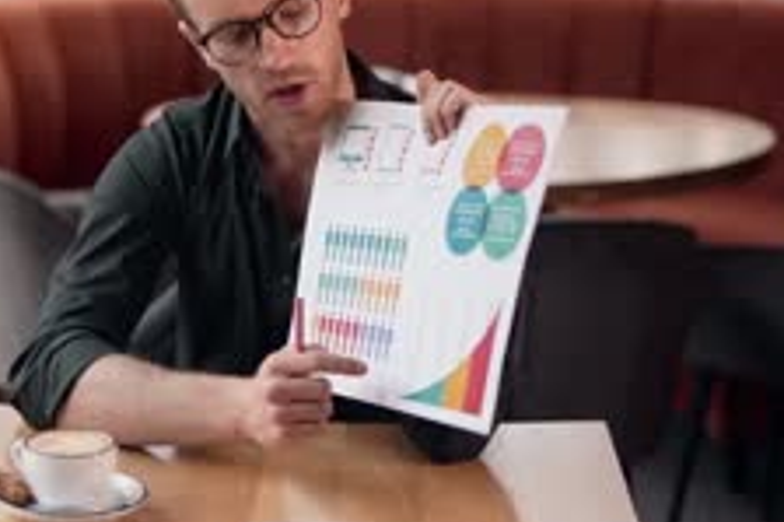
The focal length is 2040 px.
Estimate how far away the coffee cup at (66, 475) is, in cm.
183.9
